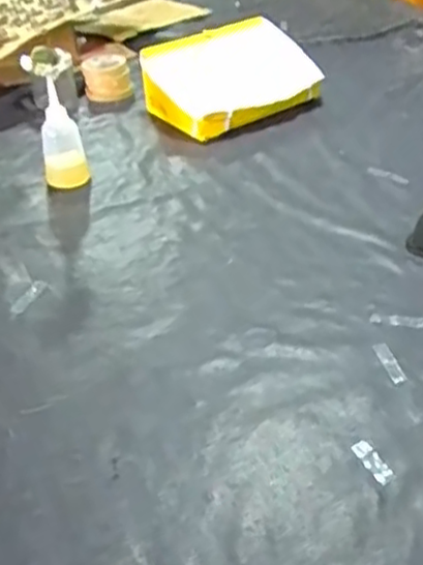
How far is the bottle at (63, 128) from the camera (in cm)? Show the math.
Opposite edges: (47, 76), (76, 188)
Actual span ≈ 18.0 cm
Span in pixels = sqrt((76 - 47)^2 + (188 - 76)^2) = 116 px
Focal length ≈ 720 px
Distance = focal length * actual span / span in pixels = 720 * 18.0 / 116 = 111.7 cm
